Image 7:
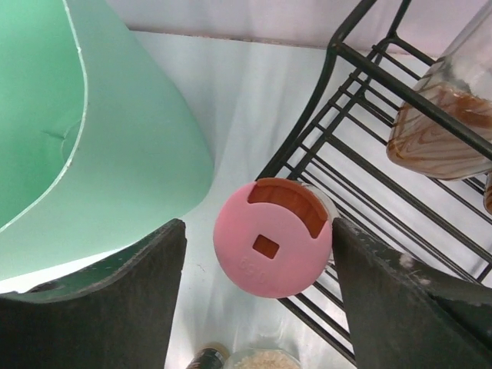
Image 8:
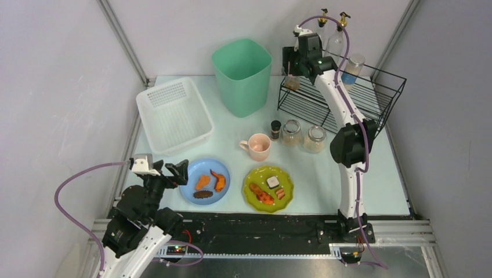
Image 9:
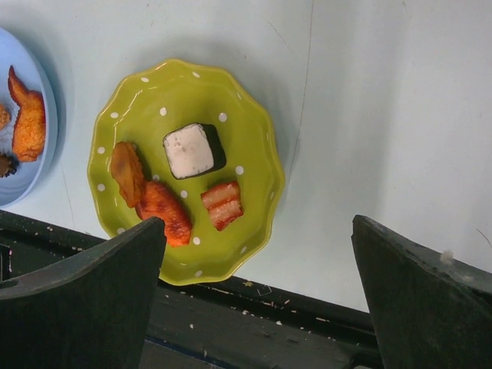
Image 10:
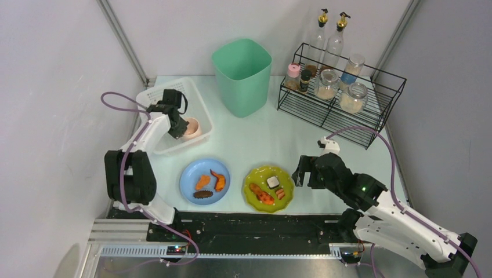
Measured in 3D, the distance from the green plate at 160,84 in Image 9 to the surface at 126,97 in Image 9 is 3.6 centimetres.
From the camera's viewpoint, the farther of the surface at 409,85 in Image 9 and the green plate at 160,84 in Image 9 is the green plate at 160,84 in Image 9.
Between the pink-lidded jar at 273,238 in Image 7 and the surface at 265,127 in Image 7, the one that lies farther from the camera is the surface at 265,127 in Image 7.
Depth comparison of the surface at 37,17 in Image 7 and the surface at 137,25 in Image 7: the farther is the surface at 137,25 in Image 7.
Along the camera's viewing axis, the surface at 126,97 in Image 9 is 30.7 centimetres out.
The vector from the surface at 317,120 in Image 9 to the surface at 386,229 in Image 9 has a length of 15.4 centimetres.
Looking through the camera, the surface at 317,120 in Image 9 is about 26.0 centimetres away.
